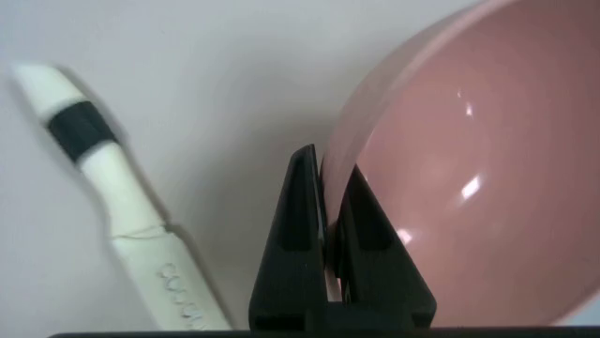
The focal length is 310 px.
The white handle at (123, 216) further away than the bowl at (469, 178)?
no
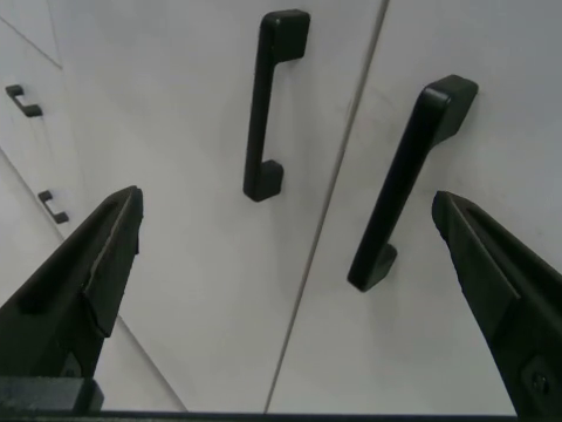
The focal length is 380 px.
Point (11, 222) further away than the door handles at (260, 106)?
yes
